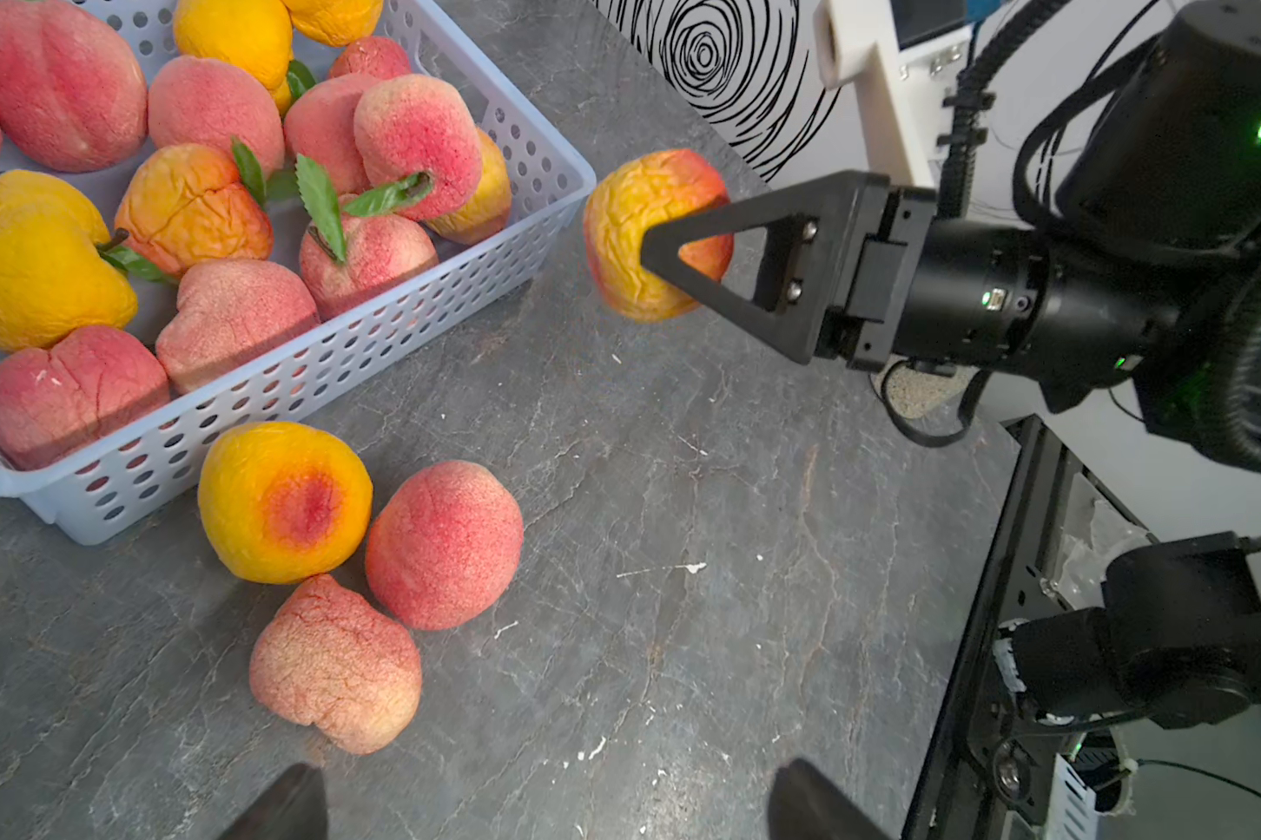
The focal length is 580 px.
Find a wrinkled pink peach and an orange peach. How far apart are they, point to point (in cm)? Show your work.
Wrinkled pink peach: at (207, 101), depth ≈ 29.9 cm
Orange peach: at (334, 659), depth ≈ 22.2 cm
Offset in the image plane ≈ 26.0 cm
Depth offset = 29.9 − 22.2 = 7.7 cm
Total distance = √(offset in the image plane² + depth offset²) = √(26.0² + 7.7²) = 27.1 cm
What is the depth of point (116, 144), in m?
0.31
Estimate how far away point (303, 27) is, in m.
0.37
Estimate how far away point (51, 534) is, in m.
0.25
